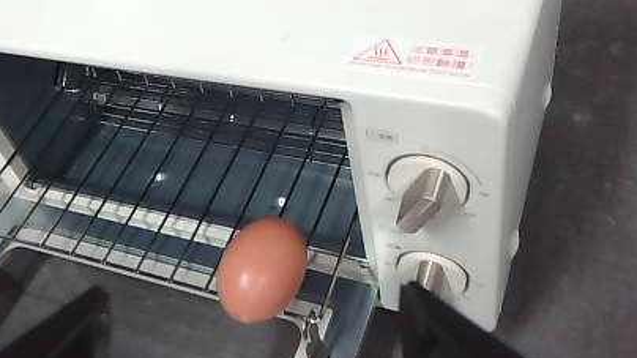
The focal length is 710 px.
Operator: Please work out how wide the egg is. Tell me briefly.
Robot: In reality, the egg is 57 mm wide.
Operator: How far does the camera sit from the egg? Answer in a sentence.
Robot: The distance between the camera and the egg comes out to 374 mm.
